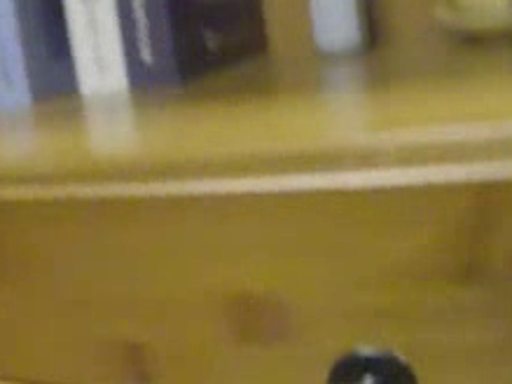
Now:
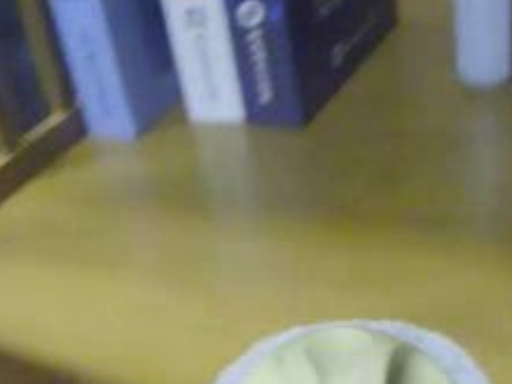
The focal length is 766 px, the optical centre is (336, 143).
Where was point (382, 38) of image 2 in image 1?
[251, 53]
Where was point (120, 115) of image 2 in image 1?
[18, 82]
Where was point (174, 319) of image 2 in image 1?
[64, 151]
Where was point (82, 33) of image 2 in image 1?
out of view
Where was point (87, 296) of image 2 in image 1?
out of view
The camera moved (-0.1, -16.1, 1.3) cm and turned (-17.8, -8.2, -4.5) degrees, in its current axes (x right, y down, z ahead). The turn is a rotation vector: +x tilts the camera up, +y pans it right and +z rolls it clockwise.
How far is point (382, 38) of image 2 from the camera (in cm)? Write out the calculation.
In image 1: (251, 53)
Lens distortion: too large to triangulate
Depth ~ 46.6 cm
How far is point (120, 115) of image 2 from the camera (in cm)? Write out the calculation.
In image 1: (18, 82)
Lens distortion: too large to triangulate
Depth ~ 38.5 cm
